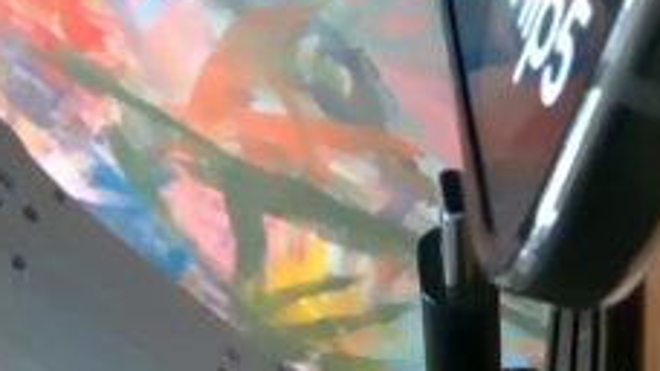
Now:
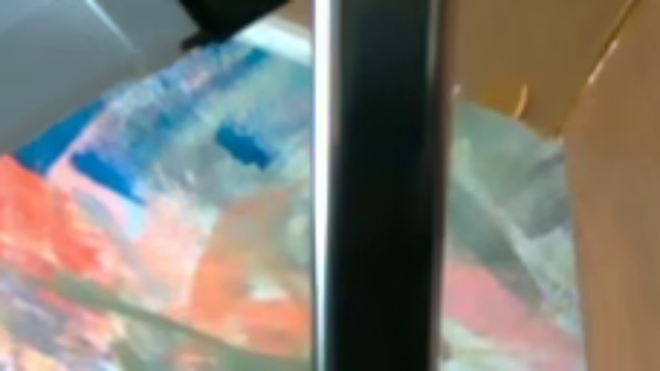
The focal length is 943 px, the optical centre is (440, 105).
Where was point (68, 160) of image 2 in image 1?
out of view
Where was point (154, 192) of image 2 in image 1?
out of view
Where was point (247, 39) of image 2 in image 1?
out of view
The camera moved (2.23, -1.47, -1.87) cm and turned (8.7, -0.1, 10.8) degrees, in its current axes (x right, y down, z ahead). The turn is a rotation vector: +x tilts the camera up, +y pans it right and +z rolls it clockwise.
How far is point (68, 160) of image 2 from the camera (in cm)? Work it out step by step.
Match in image 1: out of view, so can't triangulate
Depth by eye ≈ 98.0 cm
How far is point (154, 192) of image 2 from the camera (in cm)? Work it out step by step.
Match in image 1: out of view, so can't triangulate
Depth by eye ≈ 99.6 cm
